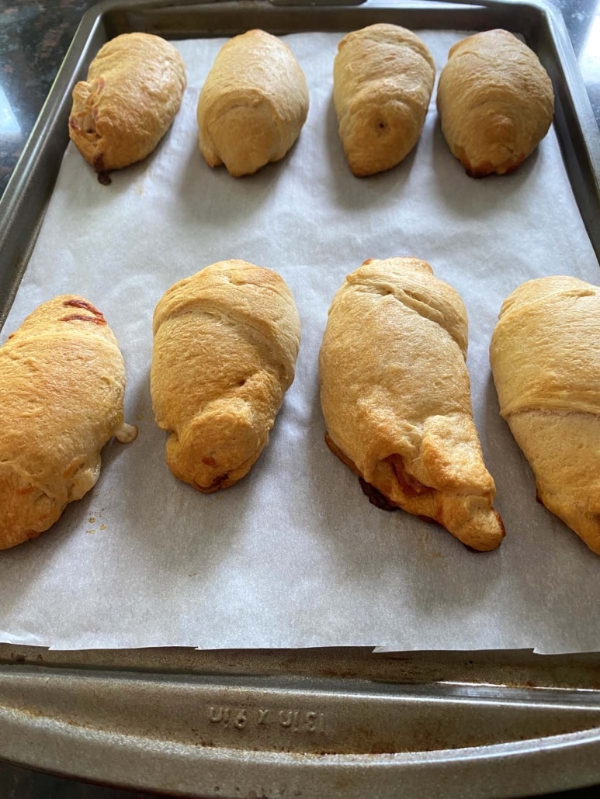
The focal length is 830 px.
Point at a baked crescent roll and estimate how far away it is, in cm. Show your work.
Pixel: (408, 397)
Edges: (365, 263), (473, 548)
Apparent span = √((473 − 365)² + (548 − 263)²) = 305 px
Actual span ≈ 9.8 cm
Distance = focal length × actual span / apparent span = 830 × 9.8 / 305 = 26.7 cm
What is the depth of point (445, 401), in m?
0.265
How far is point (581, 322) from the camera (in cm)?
27.0
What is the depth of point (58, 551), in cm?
26.1
